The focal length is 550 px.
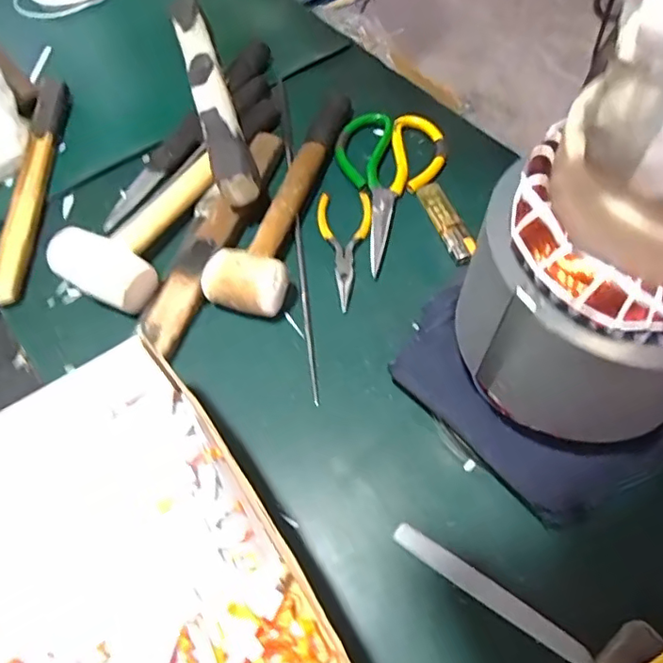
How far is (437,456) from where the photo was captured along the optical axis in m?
0.391

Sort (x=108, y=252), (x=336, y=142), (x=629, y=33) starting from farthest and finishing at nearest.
(x=336, y=142), (x=108, y=252), (x=629, y=33)

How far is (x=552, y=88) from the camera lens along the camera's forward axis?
5.189ft

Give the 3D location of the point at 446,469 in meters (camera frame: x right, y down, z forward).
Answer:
(0.081, 0.097, 0.387)

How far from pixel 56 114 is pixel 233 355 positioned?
0.339m

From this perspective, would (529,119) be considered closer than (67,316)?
No

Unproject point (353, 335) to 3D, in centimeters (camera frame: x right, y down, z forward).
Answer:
(1.8, 0.3, 43.8)

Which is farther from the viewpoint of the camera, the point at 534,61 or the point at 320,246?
the point at 534,61

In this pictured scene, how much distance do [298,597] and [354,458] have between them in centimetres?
9.8

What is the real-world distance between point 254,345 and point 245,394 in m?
0.041

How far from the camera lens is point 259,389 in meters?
0.417

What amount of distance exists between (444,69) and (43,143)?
157.8 centimetres

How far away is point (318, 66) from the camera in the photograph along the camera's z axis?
607 millimetres

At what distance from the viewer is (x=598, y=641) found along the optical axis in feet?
1.084

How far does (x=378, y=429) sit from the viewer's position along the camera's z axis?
1.323ft

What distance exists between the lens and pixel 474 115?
1.636 metres

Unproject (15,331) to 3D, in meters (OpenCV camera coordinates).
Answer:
(-0.256, 0.000, 0.446)

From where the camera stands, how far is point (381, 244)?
472mm

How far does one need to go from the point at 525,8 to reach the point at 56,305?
2049mm

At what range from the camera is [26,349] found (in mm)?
441

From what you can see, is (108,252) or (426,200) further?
(426,200)

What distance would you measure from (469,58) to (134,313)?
5.679 ft

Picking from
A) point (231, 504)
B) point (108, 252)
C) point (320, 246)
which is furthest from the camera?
point (320, 246)
